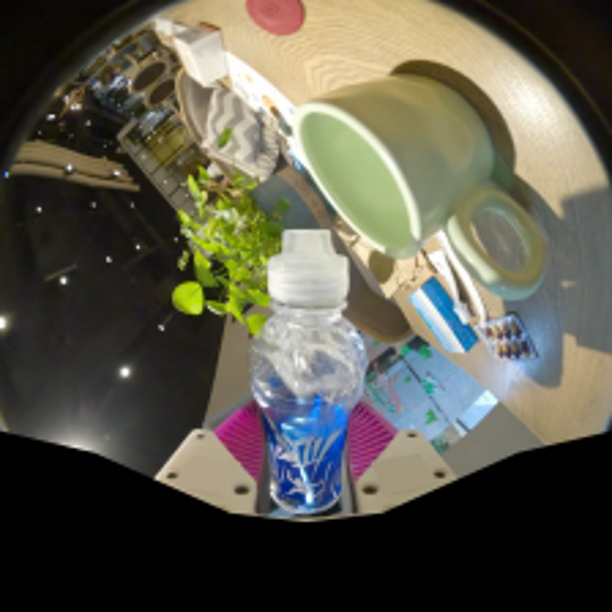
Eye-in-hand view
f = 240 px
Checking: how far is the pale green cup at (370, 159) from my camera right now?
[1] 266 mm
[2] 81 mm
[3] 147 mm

3

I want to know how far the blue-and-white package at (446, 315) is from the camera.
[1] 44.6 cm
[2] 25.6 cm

2

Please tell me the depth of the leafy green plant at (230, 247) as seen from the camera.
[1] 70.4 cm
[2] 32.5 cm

2

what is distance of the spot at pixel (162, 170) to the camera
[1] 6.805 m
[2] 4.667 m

2

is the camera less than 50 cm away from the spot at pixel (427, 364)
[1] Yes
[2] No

2

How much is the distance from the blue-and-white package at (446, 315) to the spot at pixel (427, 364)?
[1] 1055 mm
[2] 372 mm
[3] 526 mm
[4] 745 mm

1

